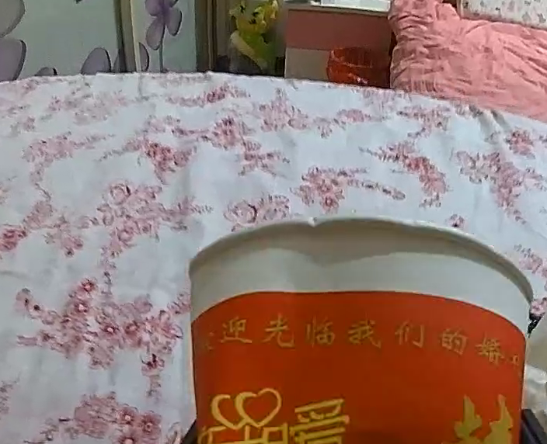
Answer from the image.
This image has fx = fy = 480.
**Next: depth of point (401, 3) minus depth of the dented red-and-white paper cup @ (359, 412).
(A) 1.616m (B) 2.471m**
A

**Less than 0.4m between the lens and point (61, 351)?
(A) No (B) Yes**
B

**Depth-wise, which is further back, point (425, 230) or point (17, 152)?
(A) point (17, 152) (B) point (425, 230)**
A

**Estimate the distance from the camera to point (194, 120).
(A) 0.057m (B) 0.187m (C) 0.340m (D) 0.103m**
C

**Please report the distance between the lens and point (146, 233).
(A) 0.169m (B) 0.242m (C) 0.118m**
B

**How far is the dented red-and-white paper cup @ (359, 412) away from point (194, 120)?
(A) 0.966m (B) 0.525m (C) 0.285m**
C

